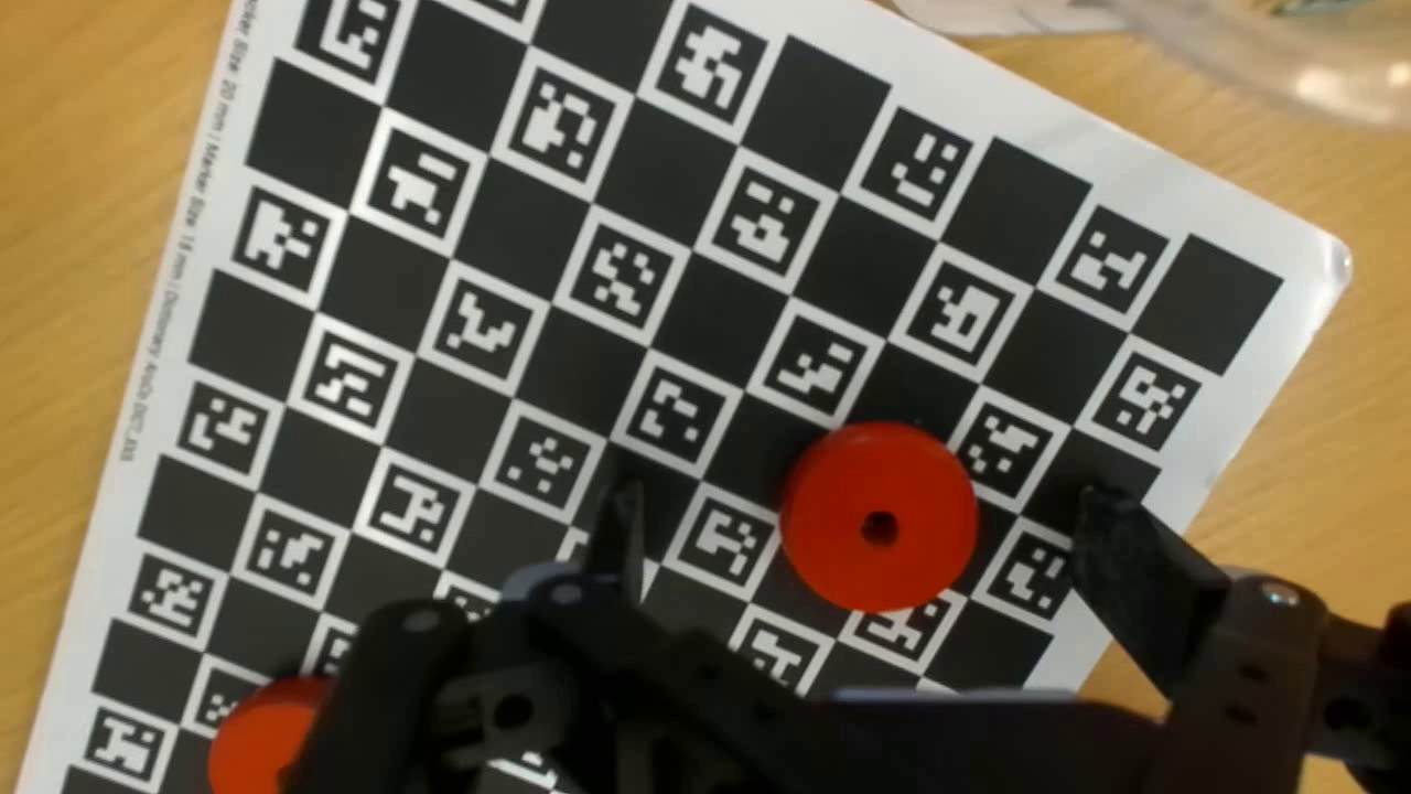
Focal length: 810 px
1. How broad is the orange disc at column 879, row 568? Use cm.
3.7
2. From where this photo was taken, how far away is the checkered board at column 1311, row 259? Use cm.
14.6
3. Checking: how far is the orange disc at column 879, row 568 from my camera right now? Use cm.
15.2
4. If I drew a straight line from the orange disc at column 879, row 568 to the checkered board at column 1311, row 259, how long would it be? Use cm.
9.6
